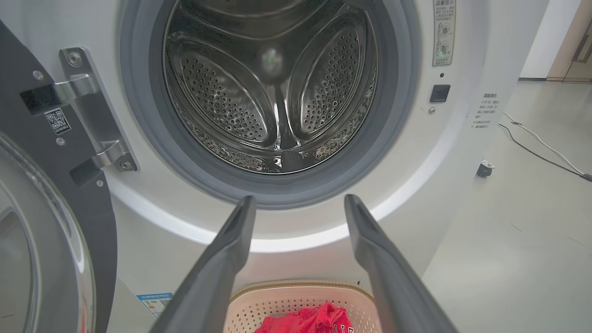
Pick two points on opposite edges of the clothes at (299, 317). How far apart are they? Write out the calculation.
Physical size ≈ 12.3 cm
Endpoints: (265, 317), (348, 317)
Apparent size = 348 - 265 = 83 px
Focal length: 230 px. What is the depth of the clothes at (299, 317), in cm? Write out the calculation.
Distance = focal length × physical size / apparent size = 230 × 12.3 / 83 = 34.1 cm
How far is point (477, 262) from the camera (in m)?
0.594
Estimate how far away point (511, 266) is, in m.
0.605
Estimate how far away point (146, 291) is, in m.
0.355
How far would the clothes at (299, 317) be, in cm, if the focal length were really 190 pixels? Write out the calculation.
Distance = focal length × physical size / apparent size = 190 × 12.3 / 83 = 28.2 cm
